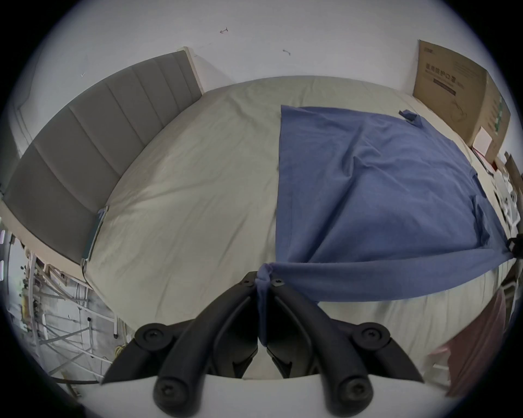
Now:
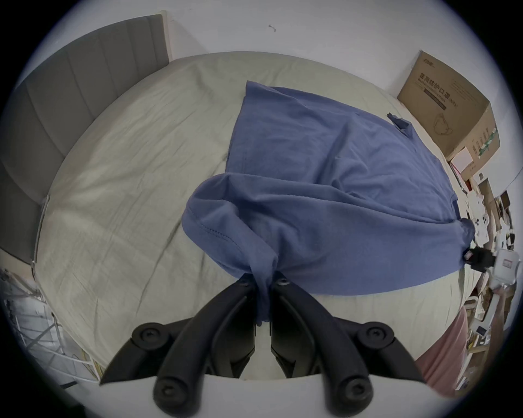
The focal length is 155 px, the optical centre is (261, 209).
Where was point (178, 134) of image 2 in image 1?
[236, 154]
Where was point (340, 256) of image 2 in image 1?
[372, 229]
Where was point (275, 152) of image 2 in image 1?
[314, 161]
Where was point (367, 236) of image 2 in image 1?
[392, 214]
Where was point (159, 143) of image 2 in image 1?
[222, 161]
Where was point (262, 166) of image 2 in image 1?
[306, 172]
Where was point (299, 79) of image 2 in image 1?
[322, 97]
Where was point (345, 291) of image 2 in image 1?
[380, 258]
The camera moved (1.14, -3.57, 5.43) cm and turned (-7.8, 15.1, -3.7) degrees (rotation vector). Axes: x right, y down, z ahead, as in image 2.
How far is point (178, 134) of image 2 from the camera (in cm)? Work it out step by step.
Same point in image 1: (236, 154)
Lens distortion: too large to triangulate
Estimated depth ≈ 18.4 cm
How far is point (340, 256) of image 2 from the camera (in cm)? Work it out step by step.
Same point in image 1: (372, 229)
Lens distortion: too large to triangulate
Estimated depth ≈ 12.8 cm
